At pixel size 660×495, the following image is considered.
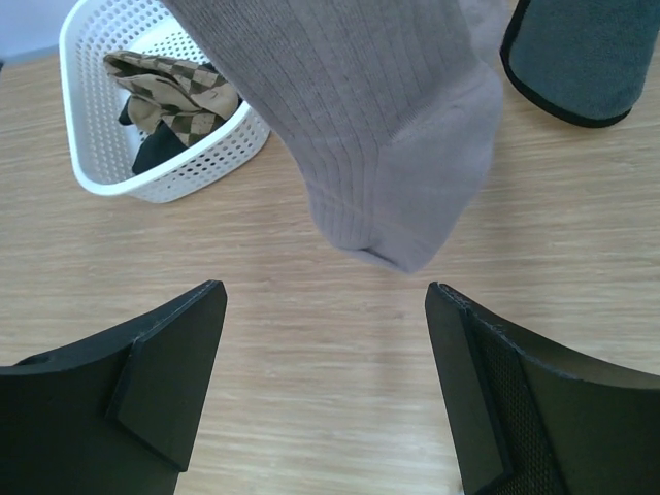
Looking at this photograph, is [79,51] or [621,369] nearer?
[621,369]

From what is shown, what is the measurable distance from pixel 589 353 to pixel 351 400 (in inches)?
7.98

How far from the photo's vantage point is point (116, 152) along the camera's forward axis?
0.514m

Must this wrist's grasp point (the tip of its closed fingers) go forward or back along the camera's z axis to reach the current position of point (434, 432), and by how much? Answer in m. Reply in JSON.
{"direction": "forward", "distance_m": 0.188}

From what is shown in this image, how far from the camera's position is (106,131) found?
1.702ft

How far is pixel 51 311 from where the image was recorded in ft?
1.658

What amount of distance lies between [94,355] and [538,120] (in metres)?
0.433

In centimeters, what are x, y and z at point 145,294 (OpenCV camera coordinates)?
(-21.7, 5.5, 47.0)

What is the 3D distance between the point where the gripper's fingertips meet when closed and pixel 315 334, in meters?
0.255

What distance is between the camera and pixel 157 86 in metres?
0.438

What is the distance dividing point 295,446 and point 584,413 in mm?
352

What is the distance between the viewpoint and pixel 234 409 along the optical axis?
1.295 ft

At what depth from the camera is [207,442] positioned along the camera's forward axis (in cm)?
39.2

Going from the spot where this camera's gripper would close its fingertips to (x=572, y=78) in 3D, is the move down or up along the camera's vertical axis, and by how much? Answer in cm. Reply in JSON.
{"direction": "up", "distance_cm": 14.9}

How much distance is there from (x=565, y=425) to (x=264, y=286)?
380 millimetres

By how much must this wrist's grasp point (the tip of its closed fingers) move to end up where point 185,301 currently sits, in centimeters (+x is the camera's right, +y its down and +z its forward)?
(-4.1, -0.2, -2.8)

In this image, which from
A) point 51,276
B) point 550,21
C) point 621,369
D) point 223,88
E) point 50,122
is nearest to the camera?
point 621,369

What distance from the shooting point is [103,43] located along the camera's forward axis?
0.584m

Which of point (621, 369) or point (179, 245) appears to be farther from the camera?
point (179, 245)

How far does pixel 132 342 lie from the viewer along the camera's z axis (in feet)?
0.289

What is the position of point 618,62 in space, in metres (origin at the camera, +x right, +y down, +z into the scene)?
(0.209, -0.135, 0.292)

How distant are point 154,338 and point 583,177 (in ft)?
1.301

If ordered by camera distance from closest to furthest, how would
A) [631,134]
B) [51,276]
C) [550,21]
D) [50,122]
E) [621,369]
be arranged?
[621,369] < [550,21] < [631,134] < [51,276] < [50,122]

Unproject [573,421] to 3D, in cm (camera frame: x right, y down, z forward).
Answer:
(3.8, 2.7, 6.3)

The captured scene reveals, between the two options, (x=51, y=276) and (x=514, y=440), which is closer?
(x=514, y=440)

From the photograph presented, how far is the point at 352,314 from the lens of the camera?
391 millimetres

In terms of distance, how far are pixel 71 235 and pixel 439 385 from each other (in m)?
0.500
